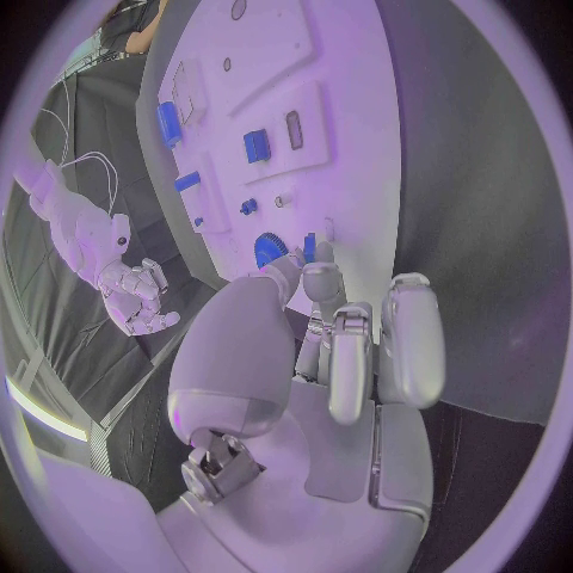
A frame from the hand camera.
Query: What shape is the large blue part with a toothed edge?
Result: Round, like a gear
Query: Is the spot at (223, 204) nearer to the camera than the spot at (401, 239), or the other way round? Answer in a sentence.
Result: The spot at (401, 239) is the nearer one.
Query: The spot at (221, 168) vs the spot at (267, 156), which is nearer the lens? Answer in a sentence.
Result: Pretty sure it's the spot at (267, 156).
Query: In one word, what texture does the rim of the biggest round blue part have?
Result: Ridged
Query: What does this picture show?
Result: A fisheye view from a robot's wrist shows its pale mechanical fingers reaching over a white table with blue parts and pale boards, with another robotic hand off to the left.
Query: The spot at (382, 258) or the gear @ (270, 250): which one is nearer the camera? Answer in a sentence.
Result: The spot at (382, 258) is closer to the camera.
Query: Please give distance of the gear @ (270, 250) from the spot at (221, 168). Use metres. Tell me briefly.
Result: Estimated: 0.116 m.
